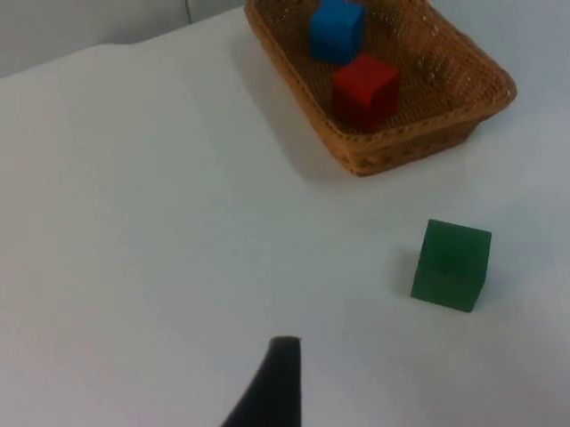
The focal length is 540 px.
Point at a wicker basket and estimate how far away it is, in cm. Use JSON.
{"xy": [454, 86], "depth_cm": 58.6}
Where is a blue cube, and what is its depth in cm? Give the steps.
Pixel: (337, 24)
Opposite edges: (311, 29), (363, 34)
Apparent size = √((363 − 311)² + (34 − 29)²) = 52 px
Real size ≈ 6.4 cm
Depth = focal length × real size ÷ apparent size = 540 × 6.4 ÷ 52 = 66.5 cm
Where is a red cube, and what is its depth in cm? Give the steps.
Pixel: (367, 84)
Opposite edges: (361, 128), (370, 55)
Apparent size = √((370 − 361)² + (128 − 55)²) = 74 px
Real size ≈ 7.6 cm
Depth = focal length × real size ÷ apparent size = 540 × 7.6 ÷ 74 = 55.5 cm
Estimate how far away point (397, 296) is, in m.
0.46
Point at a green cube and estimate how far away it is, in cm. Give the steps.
Pixel: (454, 258)
Opposite edges: (443, 305), (462, 226)
Apparent size = √((462 − 443)² + (305 − 226)²) = 81 px
Real size ≈ 6.6 cm
Depth = focal length × real size ÷ apparent size = 540 × 6.6 ÷ 81 = 44.0 cm
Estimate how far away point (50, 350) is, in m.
0.44
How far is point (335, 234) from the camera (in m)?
0.50
